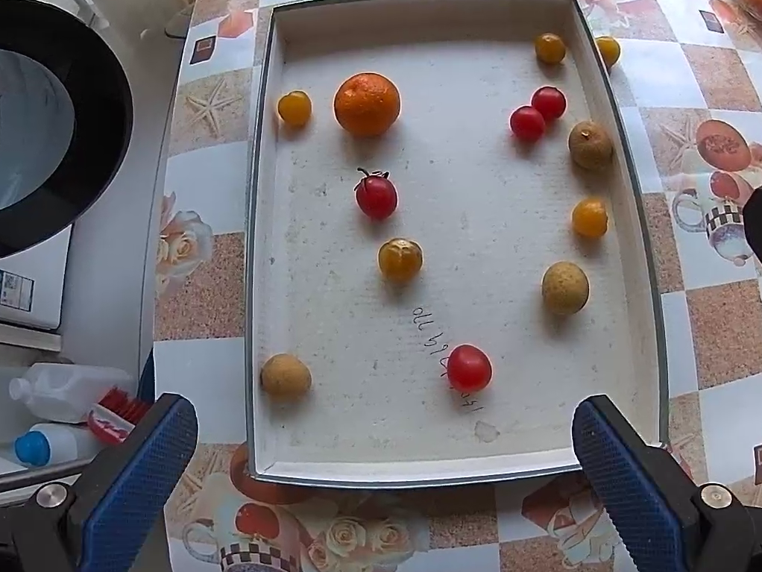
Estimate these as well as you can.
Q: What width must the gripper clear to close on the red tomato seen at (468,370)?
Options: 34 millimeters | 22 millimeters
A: 22 millimeters
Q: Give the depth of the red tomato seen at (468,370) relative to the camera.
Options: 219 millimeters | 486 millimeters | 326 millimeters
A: 219 millimeters
